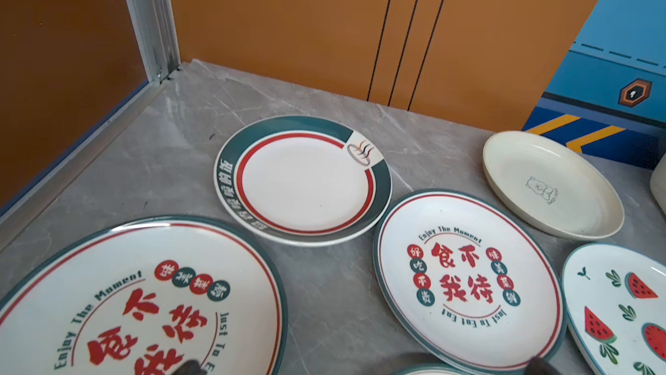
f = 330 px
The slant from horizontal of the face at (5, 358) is 31 deg.
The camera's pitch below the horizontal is 45 deg.
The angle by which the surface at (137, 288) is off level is 0 deg.
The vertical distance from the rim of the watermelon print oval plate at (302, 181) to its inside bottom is 19 millimetres.
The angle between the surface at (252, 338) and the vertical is 68 deg.
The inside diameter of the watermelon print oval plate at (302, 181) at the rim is 184 millimetres.
